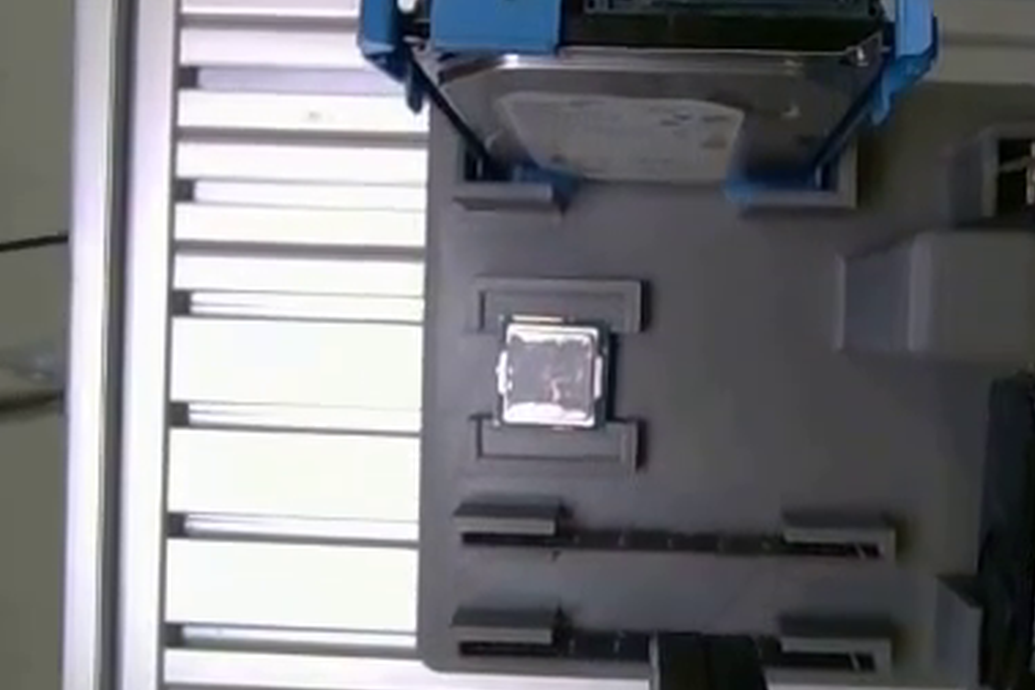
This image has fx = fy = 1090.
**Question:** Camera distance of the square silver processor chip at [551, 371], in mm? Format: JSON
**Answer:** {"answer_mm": 358}

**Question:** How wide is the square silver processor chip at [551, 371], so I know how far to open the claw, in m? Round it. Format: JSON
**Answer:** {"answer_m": 0.04}

